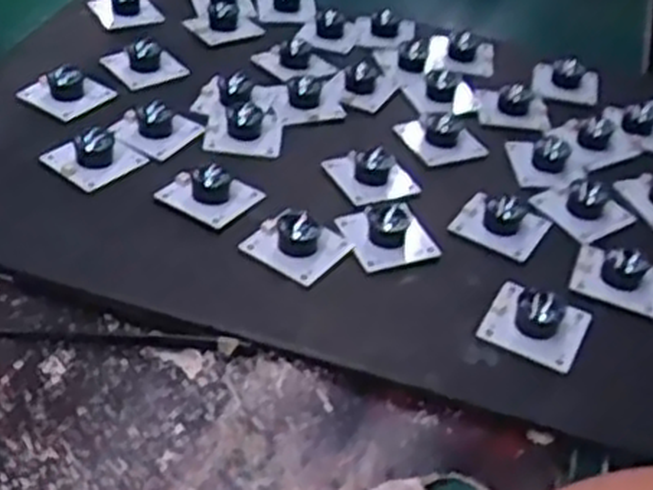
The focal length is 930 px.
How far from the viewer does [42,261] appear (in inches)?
17.85

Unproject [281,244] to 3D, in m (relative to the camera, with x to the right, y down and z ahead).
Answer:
(-0.023, 0.000, 0.470)

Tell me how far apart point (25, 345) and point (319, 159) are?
205 millimetres

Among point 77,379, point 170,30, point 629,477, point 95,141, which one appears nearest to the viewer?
point 629,477

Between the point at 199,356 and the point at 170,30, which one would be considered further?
the point at 170,30

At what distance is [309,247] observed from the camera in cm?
46.6

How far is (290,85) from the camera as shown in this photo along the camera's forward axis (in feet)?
1.954

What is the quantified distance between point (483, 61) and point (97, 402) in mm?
394

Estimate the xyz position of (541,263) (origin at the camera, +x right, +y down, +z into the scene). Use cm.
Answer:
(11.3, 0.9, 49.4)

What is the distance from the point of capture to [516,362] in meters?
0.435

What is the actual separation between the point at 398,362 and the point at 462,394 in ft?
0.105

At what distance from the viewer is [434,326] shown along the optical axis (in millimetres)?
446

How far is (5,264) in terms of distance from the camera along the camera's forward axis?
1.475 feet

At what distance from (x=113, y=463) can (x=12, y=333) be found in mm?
88

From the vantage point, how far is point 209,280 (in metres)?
0.450

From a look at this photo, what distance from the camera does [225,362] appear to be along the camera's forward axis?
16.44 inches

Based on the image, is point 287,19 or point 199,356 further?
point 287,19

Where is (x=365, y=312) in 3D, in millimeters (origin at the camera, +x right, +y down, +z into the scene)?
(19, 32, 445)

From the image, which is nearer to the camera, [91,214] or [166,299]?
[166,299]

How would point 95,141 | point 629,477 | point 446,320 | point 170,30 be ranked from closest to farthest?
1. point 629,477
2. point 446,320
3. point 95,141
4. point 170,30

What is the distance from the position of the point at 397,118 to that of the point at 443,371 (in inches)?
8.77

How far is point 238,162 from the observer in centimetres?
54.8

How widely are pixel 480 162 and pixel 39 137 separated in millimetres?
266
